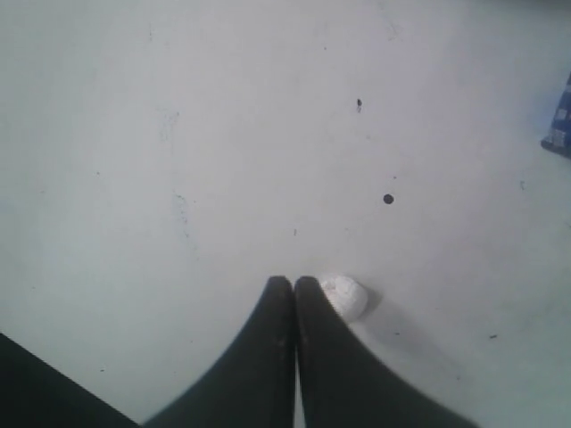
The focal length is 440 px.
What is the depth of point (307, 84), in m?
0.185
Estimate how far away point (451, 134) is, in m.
0.175
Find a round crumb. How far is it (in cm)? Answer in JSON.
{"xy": [347, 297], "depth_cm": 19.1}
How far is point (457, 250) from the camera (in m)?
0.185
